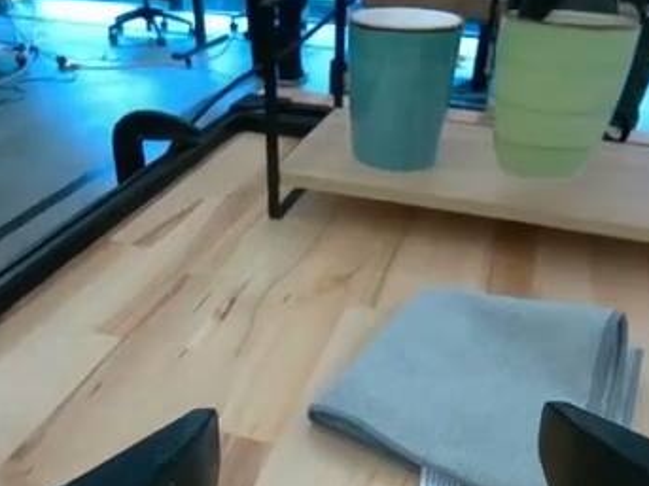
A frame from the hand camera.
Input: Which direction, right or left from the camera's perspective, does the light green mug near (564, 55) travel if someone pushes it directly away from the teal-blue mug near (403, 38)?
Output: right
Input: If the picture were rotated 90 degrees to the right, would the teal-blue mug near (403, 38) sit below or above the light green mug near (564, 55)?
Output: above
